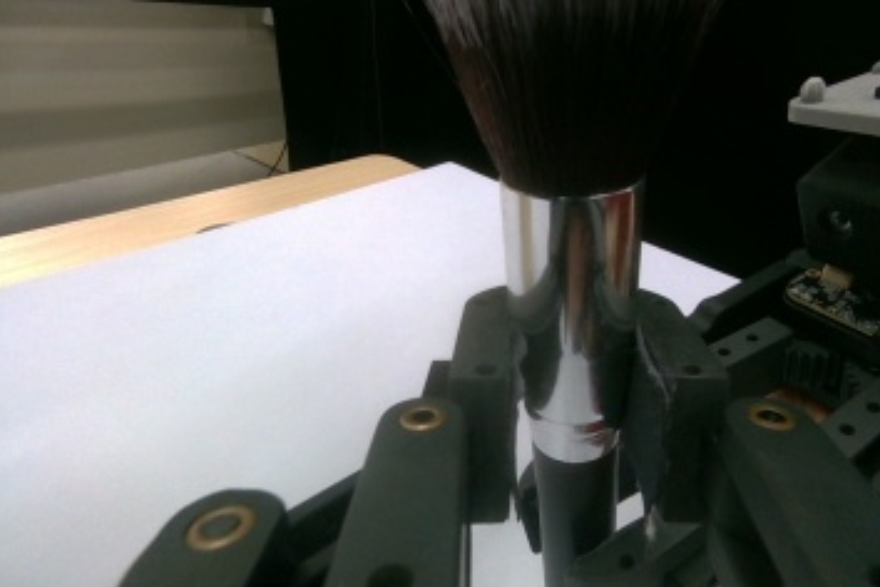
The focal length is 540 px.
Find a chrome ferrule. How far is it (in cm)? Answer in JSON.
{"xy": [570, 235], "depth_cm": 7.4}
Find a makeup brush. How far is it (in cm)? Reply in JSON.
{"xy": [570, 68], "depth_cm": 5.9}
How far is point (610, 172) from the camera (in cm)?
7.0
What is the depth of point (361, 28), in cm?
125.1
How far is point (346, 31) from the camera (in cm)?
123.9
